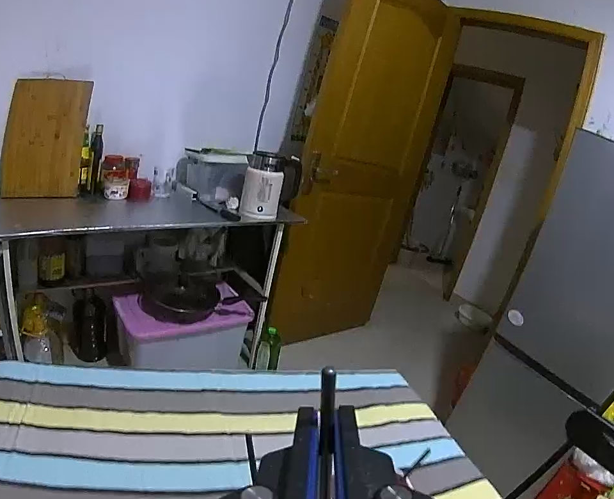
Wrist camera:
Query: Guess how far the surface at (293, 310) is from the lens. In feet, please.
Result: 6.2
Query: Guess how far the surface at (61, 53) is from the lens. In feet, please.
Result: 3.6
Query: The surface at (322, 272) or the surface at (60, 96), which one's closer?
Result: surface at (60, 96)
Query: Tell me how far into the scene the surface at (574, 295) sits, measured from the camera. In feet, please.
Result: 3.3
